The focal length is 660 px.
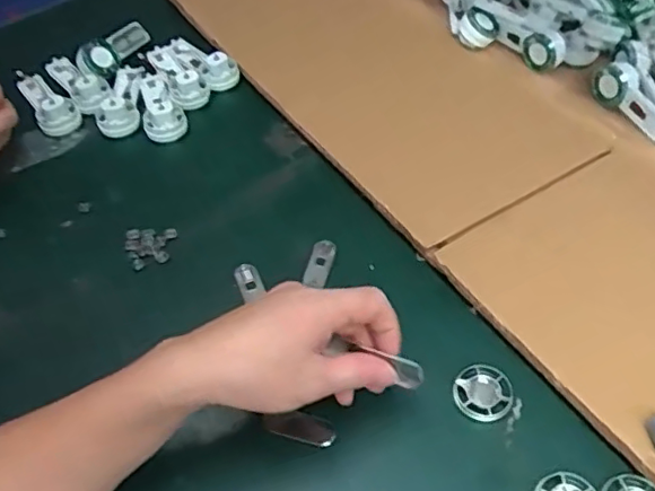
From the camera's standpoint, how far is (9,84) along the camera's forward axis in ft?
2.213

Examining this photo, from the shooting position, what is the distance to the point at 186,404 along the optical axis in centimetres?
36.5

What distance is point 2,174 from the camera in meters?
0.575

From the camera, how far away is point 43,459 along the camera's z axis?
37.6cm

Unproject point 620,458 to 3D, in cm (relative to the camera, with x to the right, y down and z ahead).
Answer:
(18.8, 13.7, 42.6)

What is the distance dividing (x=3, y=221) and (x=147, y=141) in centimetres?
14.8

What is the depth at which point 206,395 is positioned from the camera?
36.5cm

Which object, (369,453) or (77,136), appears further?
(77,136)

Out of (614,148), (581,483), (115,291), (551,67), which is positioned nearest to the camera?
(581,483)

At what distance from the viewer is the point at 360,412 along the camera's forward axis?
0.459 m

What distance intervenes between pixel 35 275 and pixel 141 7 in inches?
17.23

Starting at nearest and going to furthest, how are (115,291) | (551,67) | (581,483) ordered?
(581,483) < (115,291) < (551,67)

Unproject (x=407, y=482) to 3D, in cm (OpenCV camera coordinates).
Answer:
(5.2, 15.4, 43.1)

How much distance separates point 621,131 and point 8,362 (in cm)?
58.0

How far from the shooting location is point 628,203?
1.849ft

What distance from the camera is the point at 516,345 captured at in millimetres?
474

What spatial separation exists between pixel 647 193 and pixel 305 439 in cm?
35.6

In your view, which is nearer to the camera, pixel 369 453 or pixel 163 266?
pixel 369 453

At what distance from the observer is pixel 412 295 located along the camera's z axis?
0.527 meters

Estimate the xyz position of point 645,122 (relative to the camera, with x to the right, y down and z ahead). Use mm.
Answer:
(289, -112, 603)

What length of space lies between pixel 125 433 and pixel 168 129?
347 millimetres

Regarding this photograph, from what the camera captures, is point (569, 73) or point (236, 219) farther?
point (569, 73)

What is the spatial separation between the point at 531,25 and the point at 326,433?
47.7 centimetres
